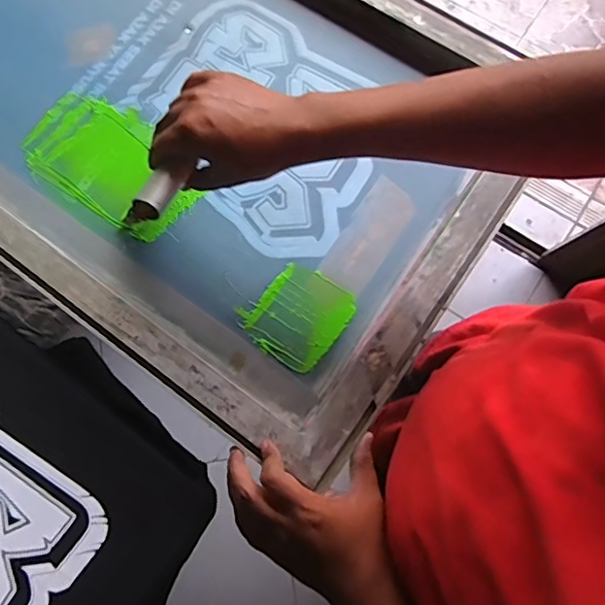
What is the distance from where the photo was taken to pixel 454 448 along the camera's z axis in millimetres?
373

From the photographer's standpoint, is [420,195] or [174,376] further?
[420,195]

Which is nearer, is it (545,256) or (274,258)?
(274,258)

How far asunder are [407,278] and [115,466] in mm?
320

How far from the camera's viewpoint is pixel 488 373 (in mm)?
397

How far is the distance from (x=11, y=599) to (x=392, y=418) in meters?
0.389

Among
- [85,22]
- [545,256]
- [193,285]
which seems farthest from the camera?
[545,256]

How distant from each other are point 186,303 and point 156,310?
0.030 meters

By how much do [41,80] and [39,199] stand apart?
0.469ft

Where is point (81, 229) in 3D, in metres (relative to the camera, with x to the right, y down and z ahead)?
(-0.218, -0.072, 0.515)

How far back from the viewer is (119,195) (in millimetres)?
528

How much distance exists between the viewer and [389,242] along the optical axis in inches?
21.52

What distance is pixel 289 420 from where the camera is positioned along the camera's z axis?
0.498 meters

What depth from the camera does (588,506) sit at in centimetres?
28.7

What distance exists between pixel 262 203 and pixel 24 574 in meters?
0.390

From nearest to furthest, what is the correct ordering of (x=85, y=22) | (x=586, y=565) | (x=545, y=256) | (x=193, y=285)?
(x=586, y=565) < (x=193, y=285) < (x=85, y=22) < (x=545, y=256)

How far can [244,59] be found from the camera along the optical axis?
0.576 m

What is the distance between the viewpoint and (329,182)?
54.8 cm

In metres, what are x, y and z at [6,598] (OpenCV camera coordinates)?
(-0.245, 0.244, 0.442)

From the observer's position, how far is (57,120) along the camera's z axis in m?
0.542

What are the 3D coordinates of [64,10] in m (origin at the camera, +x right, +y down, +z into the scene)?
(-0.268, -0.330, 0.573)

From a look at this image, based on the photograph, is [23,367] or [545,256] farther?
[545,256]

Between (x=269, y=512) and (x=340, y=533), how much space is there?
0.055 meters
